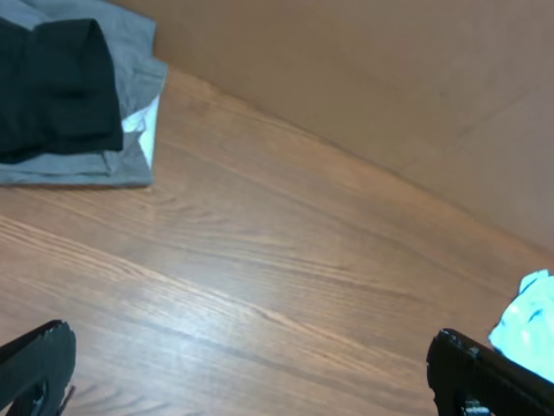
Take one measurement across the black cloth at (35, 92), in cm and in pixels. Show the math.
Actual span ~ 18.0 cm
Opposite edges: (32, 156), (40, 25)
Span in the image = sqrt((40 - 32)**2 + (156 - 25)**2) = 131 px
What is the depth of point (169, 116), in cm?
65.7
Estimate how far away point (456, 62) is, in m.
0.558
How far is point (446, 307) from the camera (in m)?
0.741
